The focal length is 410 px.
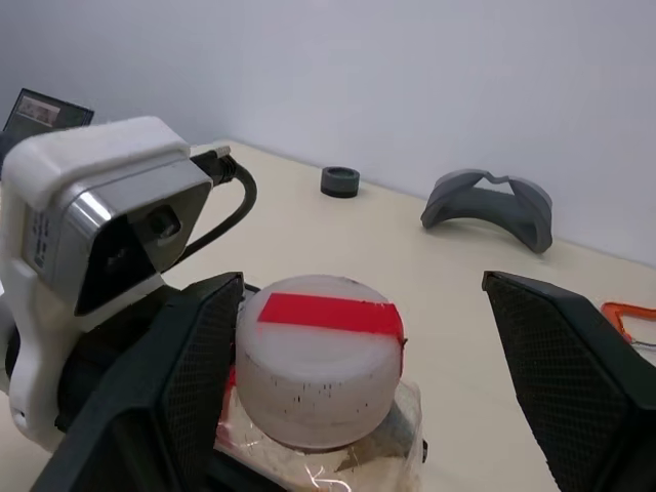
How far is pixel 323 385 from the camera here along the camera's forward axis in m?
0.087

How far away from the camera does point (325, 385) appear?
0.088 metres

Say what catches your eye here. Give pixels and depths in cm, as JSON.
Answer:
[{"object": "cap", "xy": [319, 355], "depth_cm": 9.2}]

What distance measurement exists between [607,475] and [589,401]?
11 millimetres

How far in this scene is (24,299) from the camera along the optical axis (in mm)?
107

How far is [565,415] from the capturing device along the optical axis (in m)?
0.070

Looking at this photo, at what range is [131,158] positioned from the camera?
10.6 cm

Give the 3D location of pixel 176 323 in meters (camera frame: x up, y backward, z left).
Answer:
(-0.014, -0.072, 0.026)

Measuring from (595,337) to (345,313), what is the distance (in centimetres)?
5.4

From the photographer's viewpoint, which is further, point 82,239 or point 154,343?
point 82,239

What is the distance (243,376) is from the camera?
9.6cm

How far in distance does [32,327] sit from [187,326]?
7.1cm

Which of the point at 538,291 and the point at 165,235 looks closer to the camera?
the point at 538,291

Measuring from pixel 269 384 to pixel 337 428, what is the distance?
0.019m

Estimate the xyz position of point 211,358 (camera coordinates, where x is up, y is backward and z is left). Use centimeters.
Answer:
(-2.2, -7.8, 2.1)

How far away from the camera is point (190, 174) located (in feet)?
0.378

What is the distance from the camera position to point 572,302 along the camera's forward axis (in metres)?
0.076

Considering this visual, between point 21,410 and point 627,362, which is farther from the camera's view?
point 21,410
